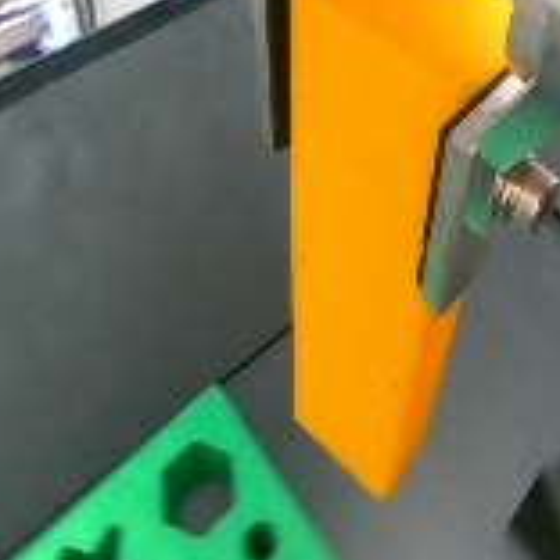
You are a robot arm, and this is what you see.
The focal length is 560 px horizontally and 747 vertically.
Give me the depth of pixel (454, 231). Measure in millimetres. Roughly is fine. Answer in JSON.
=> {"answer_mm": 124}
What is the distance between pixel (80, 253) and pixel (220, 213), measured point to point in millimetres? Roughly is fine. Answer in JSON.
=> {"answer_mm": 108}
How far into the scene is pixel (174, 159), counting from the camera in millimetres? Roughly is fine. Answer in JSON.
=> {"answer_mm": 443}
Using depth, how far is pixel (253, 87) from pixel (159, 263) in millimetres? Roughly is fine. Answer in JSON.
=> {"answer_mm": 131}
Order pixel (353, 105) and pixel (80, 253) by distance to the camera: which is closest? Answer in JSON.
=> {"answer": "pixel (353, 105)"}
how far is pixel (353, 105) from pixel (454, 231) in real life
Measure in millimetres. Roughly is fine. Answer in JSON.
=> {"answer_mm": 32}
